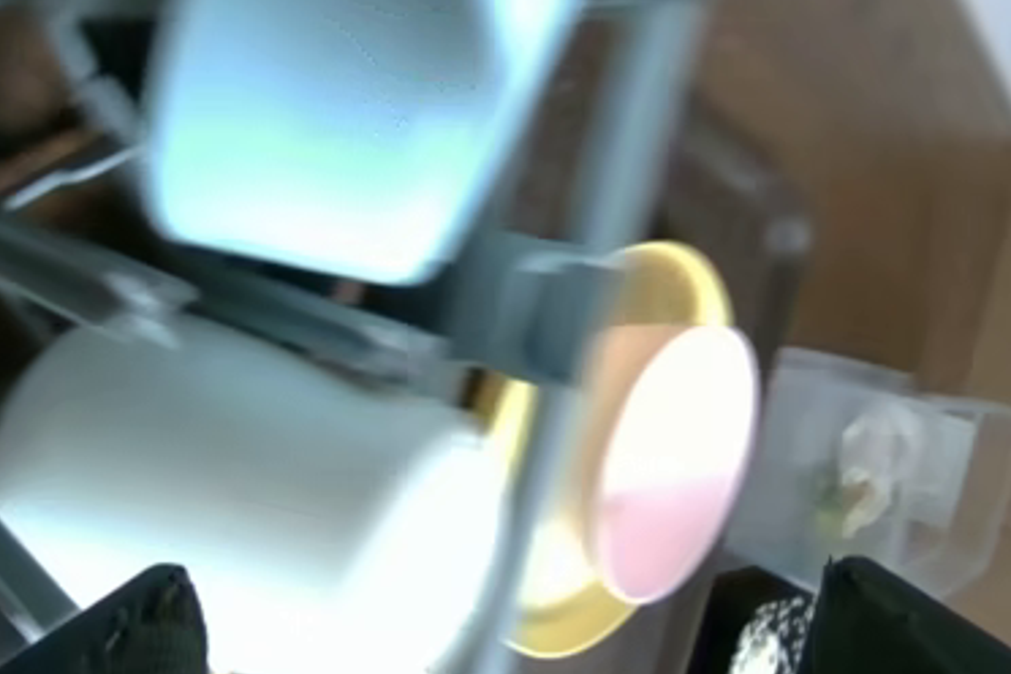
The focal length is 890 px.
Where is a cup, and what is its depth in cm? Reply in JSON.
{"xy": [202, 455], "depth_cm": 16.7}
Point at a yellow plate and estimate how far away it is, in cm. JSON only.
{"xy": [672, 289], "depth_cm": 40.8}
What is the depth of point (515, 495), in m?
0.209
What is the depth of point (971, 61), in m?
0.730
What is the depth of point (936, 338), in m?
0.837
